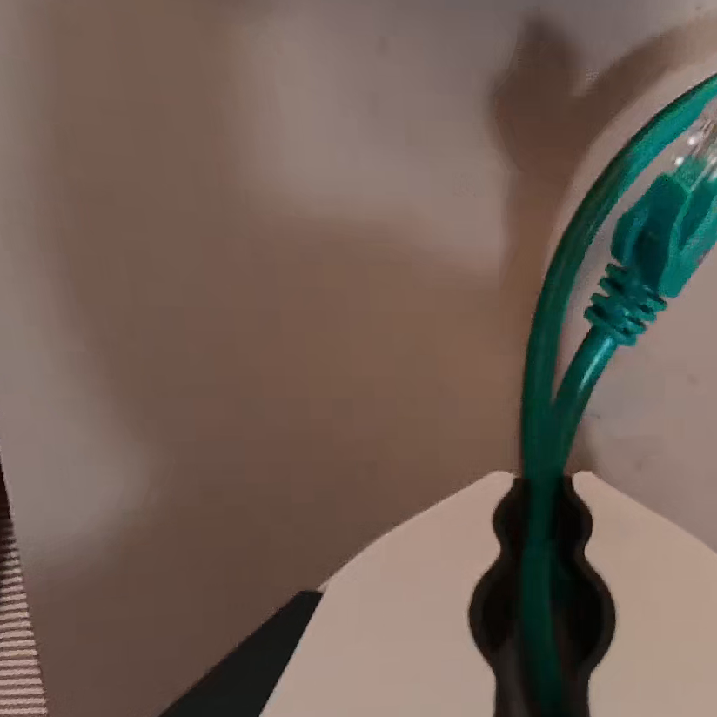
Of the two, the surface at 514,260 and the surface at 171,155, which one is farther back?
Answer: surface at 171,155
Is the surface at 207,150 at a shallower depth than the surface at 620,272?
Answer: Nope.
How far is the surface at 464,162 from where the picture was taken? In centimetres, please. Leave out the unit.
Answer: 17.2
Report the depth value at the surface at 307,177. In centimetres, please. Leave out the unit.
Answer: 18.0
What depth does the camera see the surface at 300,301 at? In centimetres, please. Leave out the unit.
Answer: 17.0
